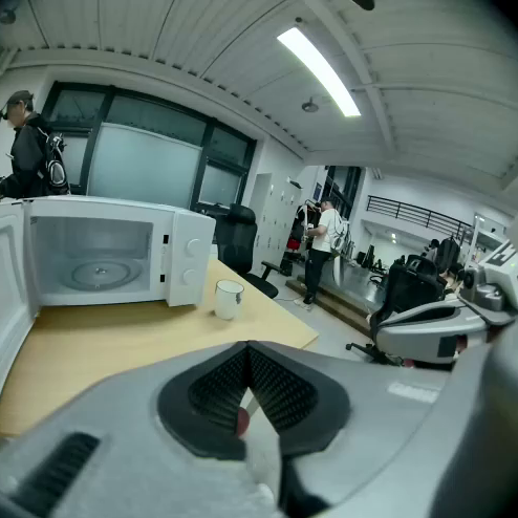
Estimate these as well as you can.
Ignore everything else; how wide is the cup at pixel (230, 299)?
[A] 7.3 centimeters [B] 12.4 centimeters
[A]
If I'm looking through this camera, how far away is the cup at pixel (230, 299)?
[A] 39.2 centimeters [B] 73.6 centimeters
[A]
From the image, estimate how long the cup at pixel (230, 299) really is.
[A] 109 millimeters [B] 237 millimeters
[A]
